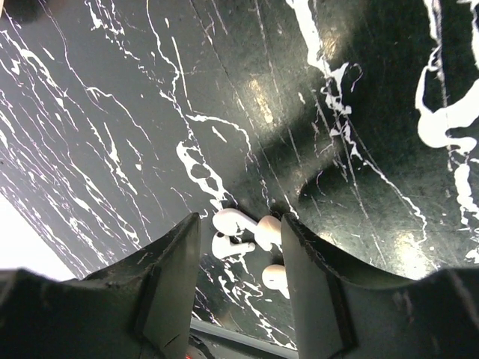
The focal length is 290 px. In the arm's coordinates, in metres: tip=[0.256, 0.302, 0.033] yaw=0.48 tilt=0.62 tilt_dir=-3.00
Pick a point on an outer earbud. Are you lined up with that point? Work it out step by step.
Outer earbud: at (230, 221)
Spot straight below the gripper: (262, 195)
Gap right in the picture: about -0.017 m
Gap up in the picture: about -0.024 m
Picture right, in the arm's axes = (cos(yaw), sin(yaw)) = (cos(0.48), sin(0.48)) = (0.887, 0.462)
Picture up, in the arm's axes = (-sin(yaw), cos(yaw)) = (-0.462, 0.887)
Move = gap right * picture right + gap up * picture up = -0.017 * (0.887, 0.462) + (-0.024) * (-0.462, 0.887) = (-0.004, -0.029) m
Target = tip + move = (0.256, 0.302) + (-0.004, -0.029) = (0.252, 0.273) m
Distance to move = sqrt((-0.004)^2 + (-0.029)^2) = 0.029 m
Lined up (within 0.02 m)? 0.029 >= 0.02, so no
